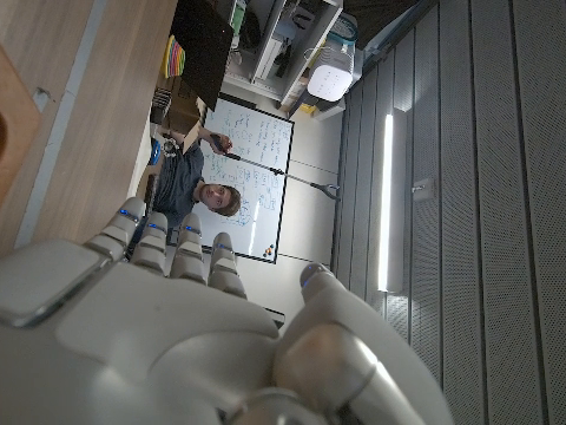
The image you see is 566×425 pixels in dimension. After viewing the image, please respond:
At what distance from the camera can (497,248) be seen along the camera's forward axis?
142.4cm

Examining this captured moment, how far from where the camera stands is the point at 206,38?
27.61 inches

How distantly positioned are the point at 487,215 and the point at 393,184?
1.921 feet

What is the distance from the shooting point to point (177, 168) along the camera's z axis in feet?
4.83

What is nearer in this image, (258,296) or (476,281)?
(476,281)

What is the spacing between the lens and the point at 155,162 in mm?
749

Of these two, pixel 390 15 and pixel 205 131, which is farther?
pixel 390 15

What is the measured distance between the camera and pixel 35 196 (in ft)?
0.53

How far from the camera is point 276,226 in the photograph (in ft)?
7.13

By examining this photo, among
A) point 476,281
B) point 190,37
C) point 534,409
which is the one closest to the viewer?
point 190,37

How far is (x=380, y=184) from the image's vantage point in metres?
2.26

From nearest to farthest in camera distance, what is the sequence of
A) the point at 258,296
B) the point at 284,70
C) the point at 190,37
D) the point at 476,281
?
the point at 190,37 < the point at 476,281 < the point at 258,296 < the point at 284,70

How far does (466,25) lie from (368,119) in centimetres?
84.8

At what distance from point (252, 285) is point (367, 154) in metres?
1.48

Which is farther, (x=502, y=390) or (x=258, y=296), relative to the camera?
(x=258, y=296)

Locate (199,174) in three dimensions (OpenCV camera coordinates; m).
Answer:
(-0.558, -0.233, 1.670)

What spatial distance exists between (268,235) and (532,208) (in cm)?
145.6

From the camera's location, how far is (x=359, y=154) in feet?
8.57

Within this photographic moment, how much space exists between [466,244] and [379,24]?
181.0cm

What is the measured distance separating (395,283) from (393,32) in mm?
1972

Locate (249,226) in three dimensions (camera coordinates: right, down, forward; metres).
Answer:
(-0.283, 0.103, 2.081)

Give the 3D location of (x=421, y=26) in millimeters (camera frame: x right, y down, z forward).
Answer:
(1055, -1342, 2287)

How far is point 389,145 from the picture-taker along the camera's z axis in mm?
2062
